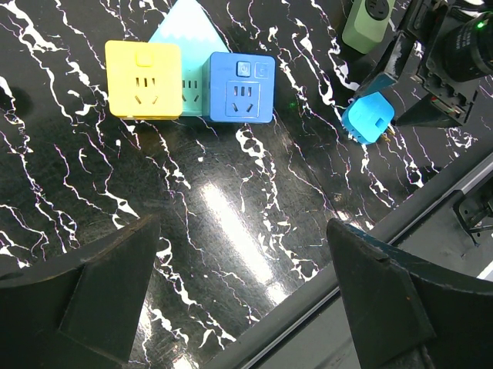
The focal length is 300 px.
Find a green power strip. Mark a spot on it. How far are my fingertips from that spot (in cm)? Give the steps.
Where the fingertips would meet: at (243, 226), depth ≈ 14.9 cm
Green power strip: at (368, 18), depth ≈ 38.8 cm
Ahead = object depth - fingertip depth = 38.8 - 14.9 = 23.9 cm
Right of the fingertips ≈ 16.0 cm
Down from the fingertips ≈ -23.9 cm
Total distance = sqrt(ahead^2 + right^2 + down^2) = sqrt(23.9^2 + 16.0^2 + (-23.9)^2) = 37.4 cm
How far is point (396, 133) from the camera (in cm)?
42.3
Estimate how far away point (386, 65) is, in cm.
31.6
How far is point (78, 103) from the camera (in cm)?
31.5
